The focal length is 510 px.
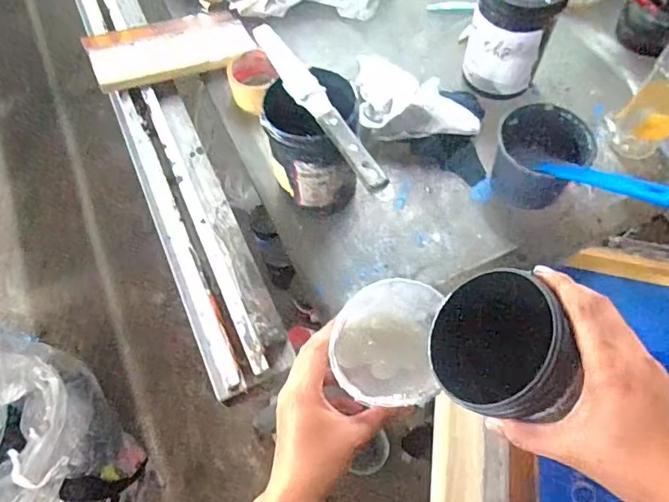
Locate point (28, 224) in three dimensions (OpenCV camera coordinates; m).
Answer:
(-0.912, -0.079, 1.529)

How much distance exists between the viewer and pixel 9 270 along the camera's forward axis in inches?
59.34

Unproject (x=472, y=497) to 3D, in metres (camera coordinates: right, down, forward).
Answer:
(0.159, 0.284, 0.593)

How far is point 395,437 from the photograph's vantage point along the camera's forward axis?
1.26 m

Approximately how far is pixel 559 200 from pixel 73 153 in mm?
1473

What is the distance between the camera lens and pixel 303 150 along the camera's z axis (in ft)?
1.81

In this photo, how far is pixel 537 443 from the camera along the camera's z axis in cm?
35.0

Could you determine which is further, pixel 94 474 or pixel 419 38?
pixel 94 474

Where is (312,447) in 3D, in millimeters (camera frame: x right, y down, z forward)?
(-17, 156, 407)

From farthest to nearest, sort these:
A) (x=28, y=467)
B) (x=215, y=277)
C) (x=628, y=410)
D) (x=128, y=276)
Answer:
(x=128, y=276) → (x=28, y=467) → (x=215, y=277) → (x=628, y=410)

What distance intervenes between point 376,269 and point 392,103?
0.737 ft

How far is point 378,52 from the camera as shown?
796 millimetres

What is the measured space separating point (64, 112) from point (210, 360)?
1.41m

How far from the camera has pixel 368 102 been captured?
0.71 meters

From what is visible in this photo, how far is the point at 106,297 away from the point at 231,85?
93.3 cm

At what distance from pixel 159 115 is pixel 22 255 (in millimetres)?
1055

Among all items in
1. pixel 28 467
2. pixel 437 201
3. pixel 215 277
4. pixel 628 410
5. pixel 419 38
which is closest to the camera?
pixel 628 410

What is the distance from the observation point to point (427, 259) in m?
0.64

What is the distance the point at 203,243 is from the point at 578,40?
64.2cm

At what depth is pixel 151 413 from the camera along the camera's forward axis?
4.214 feet

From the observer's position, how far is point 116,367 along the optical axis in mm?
1351

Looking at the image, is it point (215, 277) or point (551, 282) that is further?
point (215, 277)

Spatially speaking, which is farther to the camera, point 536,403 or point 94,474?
point 94,474
